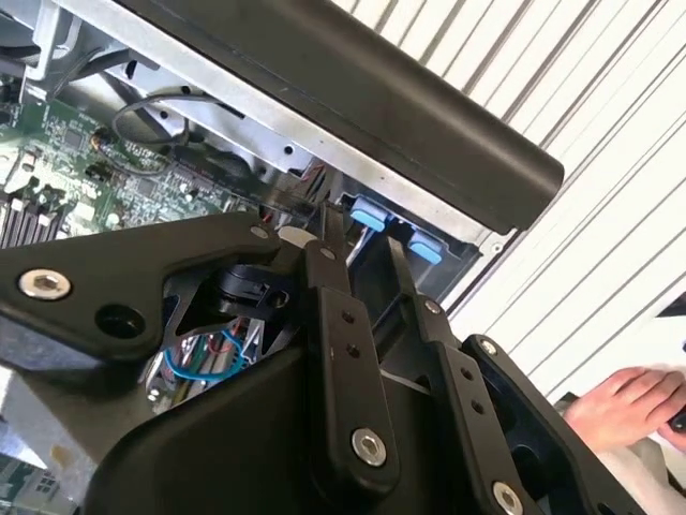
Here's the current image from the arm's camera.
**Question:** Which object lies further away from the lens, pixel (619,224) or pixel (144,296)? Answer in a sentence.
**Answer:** Pixel (619,224) sits farther back.

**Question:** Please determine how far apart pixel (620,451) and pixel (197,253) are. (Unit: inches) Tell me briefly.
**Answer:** 33.1 inches

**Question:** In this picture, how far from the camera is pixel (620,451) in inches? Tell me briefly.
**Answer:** Looks like 27.3 inches.

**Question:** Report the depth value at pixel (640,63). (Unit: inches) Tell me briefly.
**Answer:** 11.8 inches, roughly.

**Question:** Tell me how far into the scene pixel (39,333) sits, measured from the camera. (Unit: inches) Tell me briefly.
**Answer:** 2.4 inches or so.

